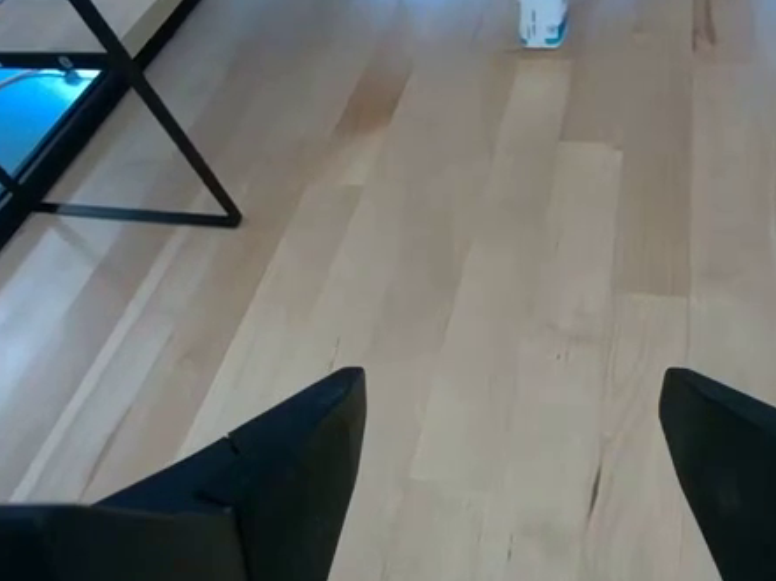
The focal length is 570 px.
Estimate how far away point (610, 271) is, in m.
0.359
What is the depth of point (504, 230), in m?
0.390
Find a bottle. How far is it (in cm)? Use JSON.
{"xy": [546, 11], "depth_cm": 46.6}
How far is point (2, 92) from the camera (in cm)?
55.7
